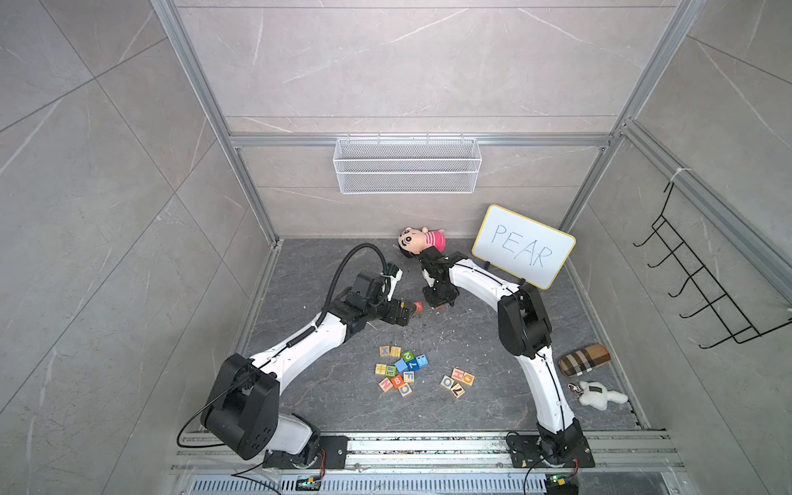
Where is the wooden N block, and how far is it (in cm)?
(386, 384), 84.9 cm
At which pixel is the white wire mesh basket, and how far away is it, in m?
(359, 171), 0.955 m
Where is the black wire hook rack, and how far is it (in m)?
(720, 305), 0.657 m
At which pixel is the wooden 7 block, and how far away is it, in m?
(457, 390), 0.838 m
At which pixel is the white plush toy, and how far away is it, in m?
(595, 395), 0.812 m
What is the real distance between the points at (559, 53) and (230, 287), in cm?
117.8
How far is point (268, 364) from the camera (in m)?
0.46
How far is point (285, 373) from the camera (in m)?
0.46
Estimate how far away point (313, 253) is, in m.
1.19
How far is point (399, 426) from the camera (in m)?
0.80
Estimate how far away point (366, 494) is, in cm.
70.4
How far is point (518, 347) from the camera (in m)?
0.60
